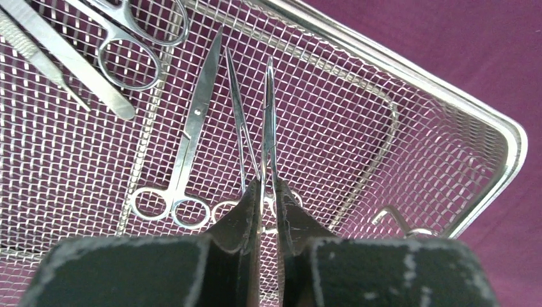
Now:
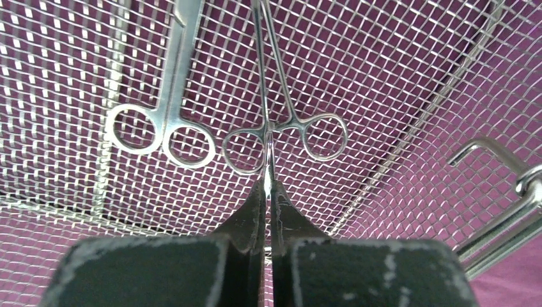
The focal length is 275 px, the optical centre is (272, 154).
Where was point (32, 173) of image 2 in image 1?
[65, 235]
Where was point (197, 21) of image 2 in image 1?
[198, 134]
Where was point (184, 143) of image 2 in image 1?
[185, 210]
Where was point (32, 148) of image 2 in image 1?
[69, 217]
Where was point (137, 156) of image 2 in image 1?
[149, 220]
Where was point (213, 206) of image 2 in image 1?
hidden
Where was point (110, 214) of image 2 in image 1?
hidden
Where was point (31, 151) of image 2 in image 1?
[67, 219]
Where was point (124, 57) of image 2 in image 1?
[146, 155]
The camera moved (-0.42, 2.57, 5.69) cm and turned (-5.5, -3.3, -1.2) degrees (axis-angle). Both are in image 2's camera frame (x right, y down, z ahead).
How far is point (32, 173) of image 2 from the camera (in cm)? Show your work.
Same point in image 1: (65, 235)
Lens distortion: small
Without the rotation = (65, 235) rotated by (5.5, 3.3, 1.2) degrees = (92, 201)
Parallax in x = 92 - 32 = 60 px
Pixels from centre = 92 - 272 = -180 px
Depth = (focal length · move right - pixels from centre · move ahead) / parallax = (275 · (-0.42) - (-180) · 5.69) / 60 = (-115.5 - (-1024.2)) / 60 = 908.7 / 60 = 15.1 cm
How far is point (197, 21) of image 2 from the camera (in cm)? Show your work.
Same point in image 1: (198, 134)
Lens distortion: small
Without the rotation = (198, 134) rotated by (5.5, 3.3, 1.2) degrees = (215, 106)
Parallax in y = 106 - 21 = 85 px
Pixels from centre = 106 - 154 = -48 px
Depth = (focal length · move down - pixels from centre · move ahead) / parallax = (275 · 2.57 - (-48) · 5.69) / 85 = (706.75 - (-273.12)) / 85 = 979.87 / 85 = 11.5 cm
